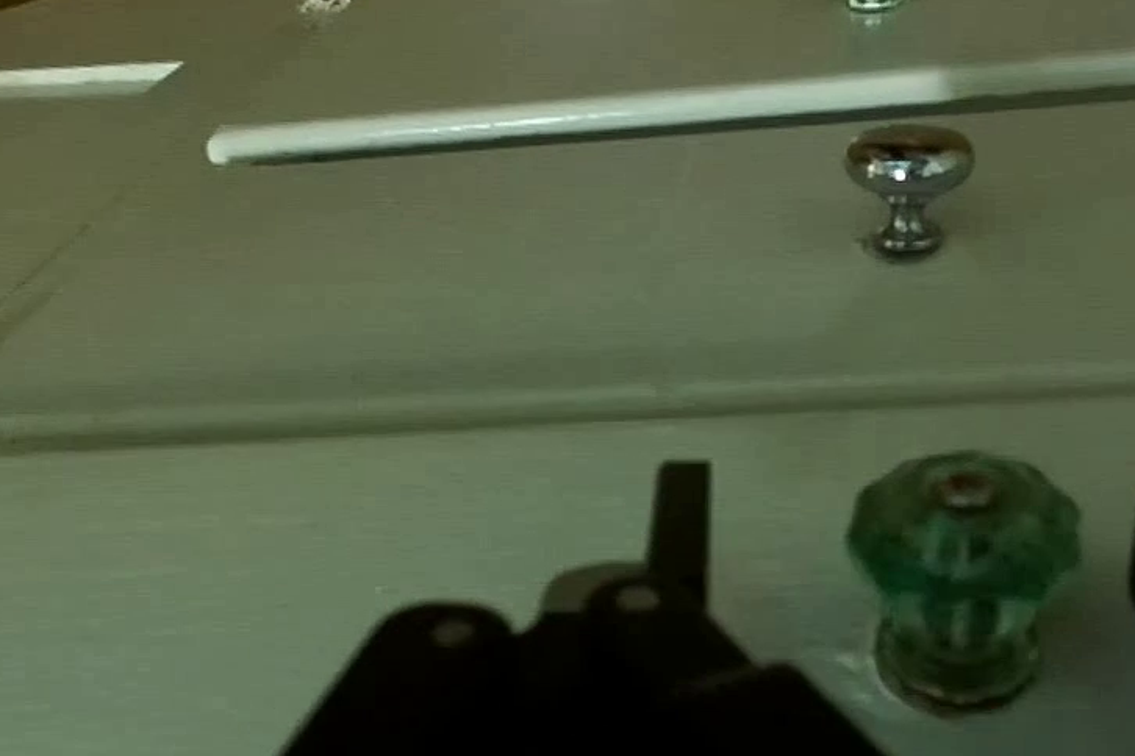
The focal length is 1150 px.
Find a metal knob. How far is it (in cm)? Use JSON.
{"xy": [912, 160], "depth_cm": 26.7}
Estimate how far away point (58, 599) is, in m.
0.198
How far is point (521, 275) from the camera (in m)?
0.296
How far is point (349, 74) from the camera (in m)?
0.435
